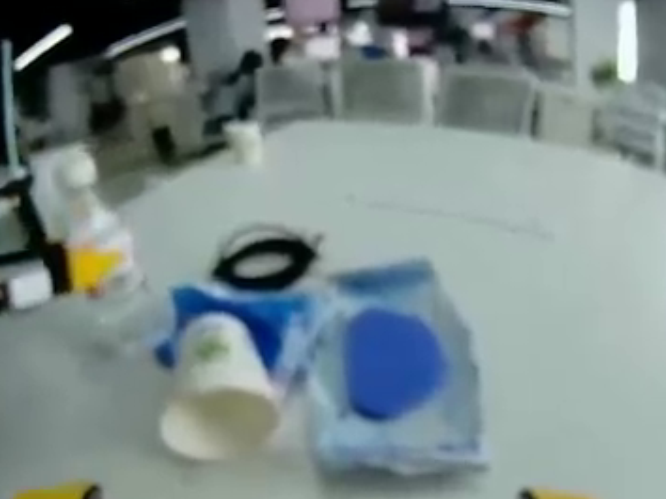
1. What distance separates the point at <352, 66> from the point at <266, 351>?
(A) 179cm
(B) 257cm
(C) 368cm
(D) 125cm
(B)
2. Determine whether the point at <495, 2> is located at a distance greater than 250cm from the camera.
(A) Yes
(B) No
(A)
3. Which object lies further away from the lens, the point at <266, 351> or the point at <352, 66>?
(A) the point at <352, 66>
(B) the point at <266, 351>
(A)
